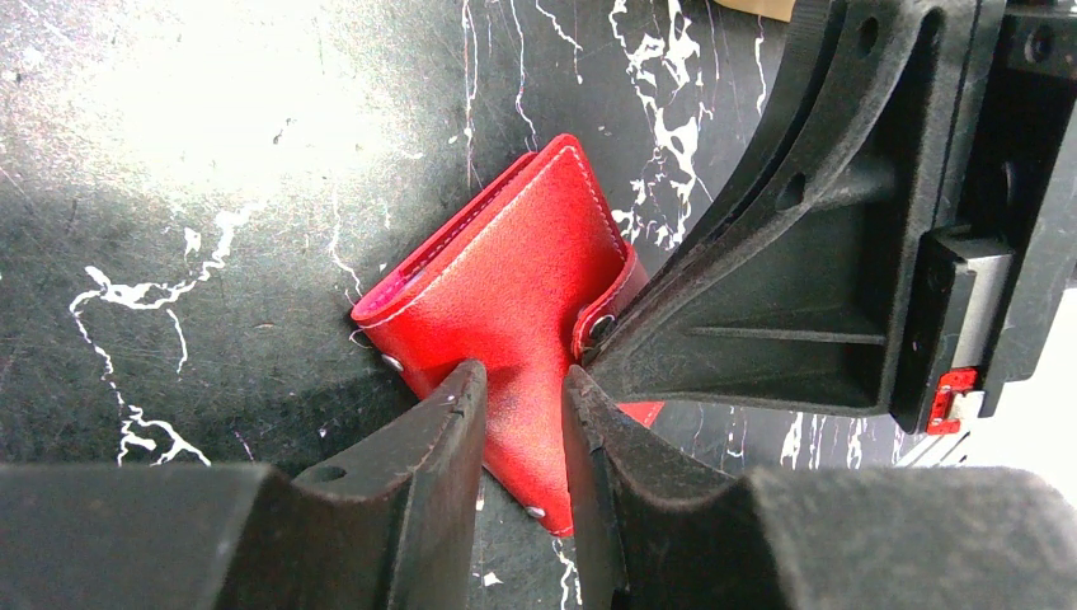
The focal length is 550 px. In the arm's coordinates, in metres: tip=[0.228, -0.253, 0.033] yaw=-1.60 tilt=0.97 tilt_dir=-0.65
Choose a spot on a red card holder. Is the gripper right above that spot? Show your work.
Red card holder: at (499, 295)
Spot straight below the gripper: (503, 370)
Offset right in the image ≈ -0.003 m
Offset up in the image ≈ 0.021 m
Image right, in the arm's axes = (cos(yaw), sin(yaw)) = (cos(-1.60), sin(-1.60)) = (-0.029, -1.000)
Image up, in the arm's axes = (-sin(yaw), cos(yaw)) = (1.000, -0.029)
Move = offset right * image right + offset up * image up = -0.003 * (-0.029, -1.000) + 0.021 * (1.000, -0.029) = (0.021, 0.002) m
Target = tip + move = (0.228, -0.253) + (0.021, 0.002) = (0.249, -0.251) m
Length of the move = sqrt(0.021^2 + 0.002^2) = 0.021 m
Lined up (within 0.02 m)? 0.021 >= 0.02, so no
